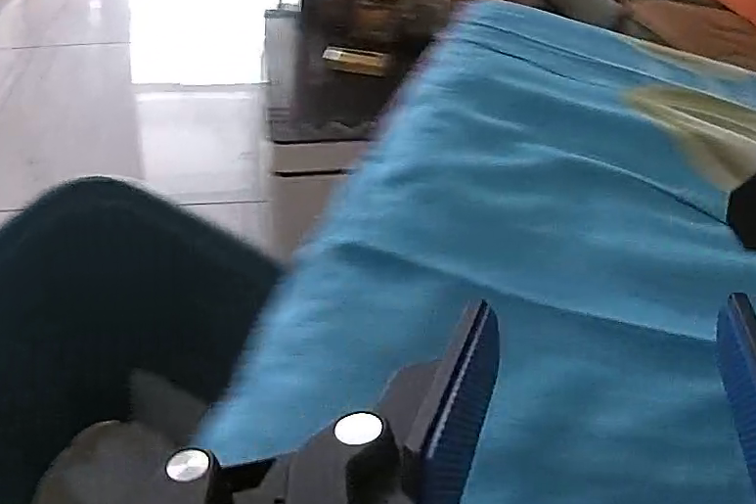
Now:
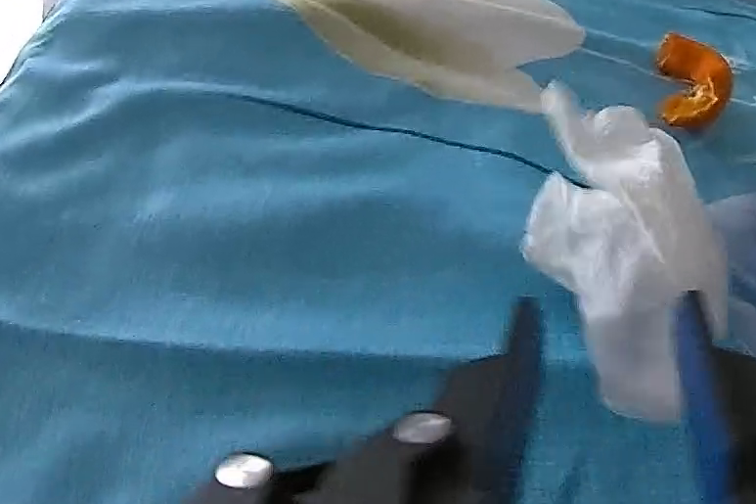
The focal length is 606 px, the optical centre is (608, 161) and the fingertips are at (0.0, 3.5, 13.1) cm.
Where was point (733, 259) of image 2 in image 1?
out of view
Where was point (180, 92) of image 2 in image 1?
[597, 167]
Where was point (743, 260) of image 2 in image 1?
out of view
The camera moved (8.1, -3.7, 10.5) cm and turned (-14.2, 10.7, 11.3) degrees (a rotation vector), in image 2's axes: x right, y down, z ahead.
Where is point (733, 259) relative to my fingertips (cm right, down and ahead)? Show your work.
Match in image 1: out of view, so can't triangulate
Depth: about 18.7 cm
Right of the camera = (x - centre x) * depth / focal length = (733 - 608) * 18.7 / 606 = 3.9 cm
Down from the camera = (y - centre y) * depth / focal length = (259 - 161) * 18.7 / 606 = 3.0 cm
From the fingertips = (right, down, depth) - fingertips = (3.9, 3.0, 18.7) - (0.0, 3.5, 13.1) = (3.9, -0.5, 5.6) cm
Would closing now pinch that exact spot? no
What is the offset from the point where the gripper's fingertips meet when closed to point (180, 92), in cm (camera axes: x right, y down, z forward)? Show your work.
Match in image 1: (597, 167)
Lens distortion: too large to triangulate
Depth: about 16.6 cm
Right of the camera: about -14.5 cm
Down from the camera: about -2.3 cm
From the fingertips = (right, down, depth) - fingertips = (-14.5, -2.3, 16.6) - (0.0, 3.5, 13.1) = (-14.5, -5.8, 3.5) cm
Would closing now pinch that exact spot? no
